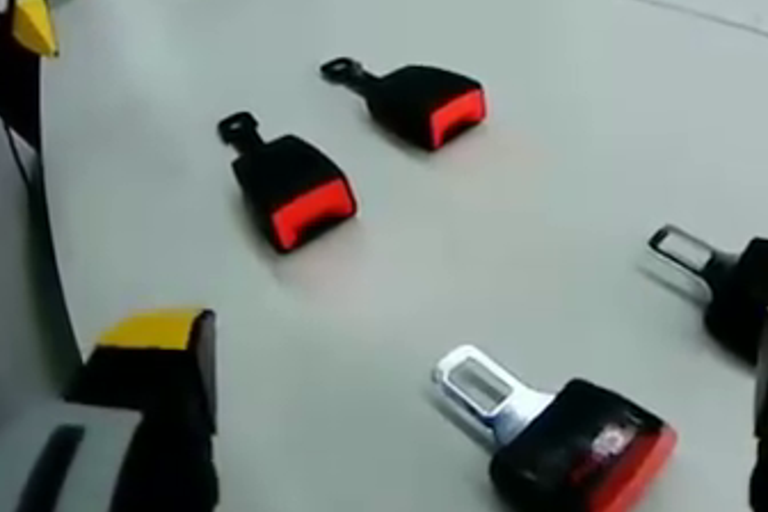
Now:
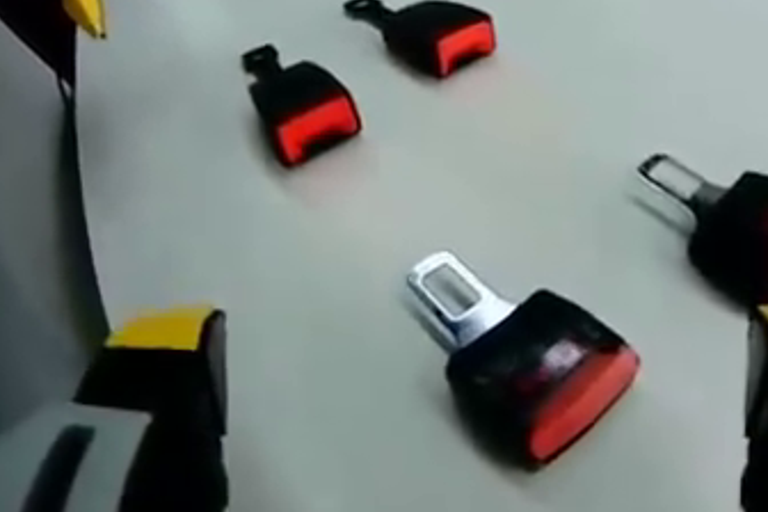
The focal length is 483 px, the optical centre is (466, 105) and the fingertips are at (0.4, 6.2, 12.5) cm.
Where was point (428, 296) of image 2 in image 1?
[457, 392]
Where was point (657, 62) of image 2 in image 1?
[647, 125]
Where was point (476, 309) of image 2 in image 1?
[509, 402]
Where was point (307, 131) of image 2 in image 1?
[302, 216]
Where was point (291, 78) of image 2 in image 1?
[276, 153]
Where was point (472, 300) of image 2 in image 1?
[503, 393]
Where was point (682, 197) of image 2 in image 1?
[694, 268]
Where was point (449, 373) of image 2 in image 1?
[492, 472]
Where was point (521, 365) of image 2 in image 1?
[569, 457]
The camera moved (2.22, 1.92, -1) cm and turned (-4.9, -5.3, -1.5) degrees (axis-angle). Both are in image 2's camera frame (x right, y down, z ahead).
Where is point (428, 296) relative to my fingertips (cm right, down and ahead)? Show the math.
In image 1: (457, 392)
Lens distortion: large, but it mostly cancels out here
Without the rotation = (457, 392) rotated by (4.9, 5.3, 1.5) degrees = (494, 339)
Disparity in x = 494 - 428 = 66 px
Pixels from centre = 494 - 466 = 28 px
Depth = (focal length * move right - pixels from centre * move ahead) / disparity = (483 * 2.22 - 28 * (-1)) / 66 = (1072.26 - (-28)) / 66 = 1100.26 / 66 = 16.7 cm
Right of the camera ~ -1.4 cm
Down from the camera ~ 7.0 cm
From the fingertips = (right, down, depth) - fingertips = (-1.4, 7.0, 16.7) - (0.4, 6.2, 12.5) = (-1.8, 0.8, 4.2) cm
Would closing now pinch that exact spot? no
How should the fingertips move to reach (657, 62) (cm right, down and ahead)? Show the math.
In image 1: (647, 125)
Lens distortion: small
Without the rotation = (647, 125) rotated by (4.9, 5.3, 1.5) degrees = (700, 89)
Disparity in x = 700 - 657 = 43 px
Pixels from centre = 700 - 466 = 234 px
Depth = (focal length * move right - pixels from centre * move ahead) / disparity = (483 * 2.22 - 234 * (-1)) / 43 = (1072.26 - (-234)) / 43 = 1306.26 / 43 = 30.4 cm
Right of the camera ~ 12.8 cm
Down from the camera ~ -2.8 cm
From the fingertips = (right, down, depth) - fingertips = (12.8, -2.8, 30.4) - (0.4, 6.2, 12.5) = (12.4, -9.0, 17.9) cm
Would closing now pinch that exact spot? no
